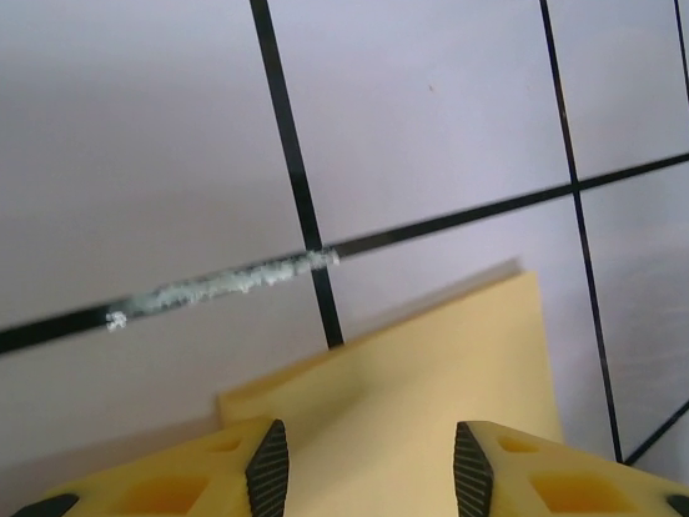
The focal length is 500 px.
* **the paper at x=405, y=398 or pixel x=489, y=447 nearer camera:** Pixel x=489, y=447.
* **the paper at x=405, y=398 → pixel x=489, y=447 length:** 41 mm.
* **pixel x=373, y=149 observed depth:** 114 mm.
